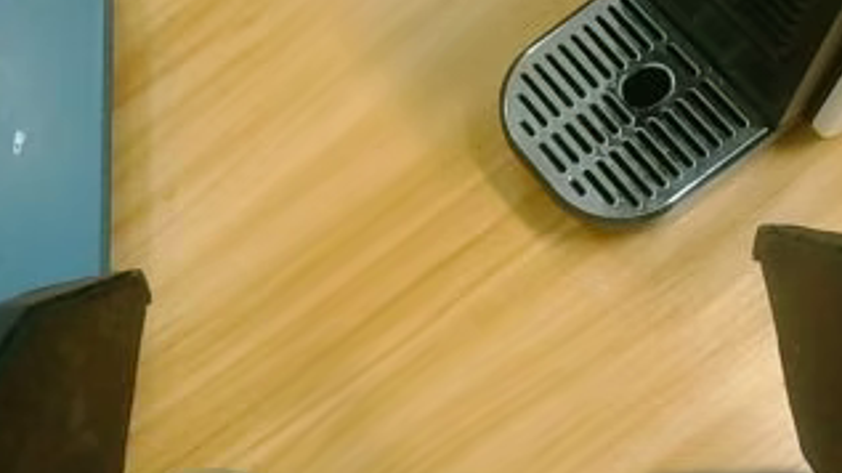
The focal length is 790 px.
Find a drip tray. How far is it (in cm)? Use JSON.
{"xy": [617, 115], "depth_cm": 29.3}
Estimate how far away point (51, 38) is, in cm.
36.1
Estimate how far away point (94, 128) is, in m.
0.347
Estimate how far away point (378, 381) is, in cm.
30.8
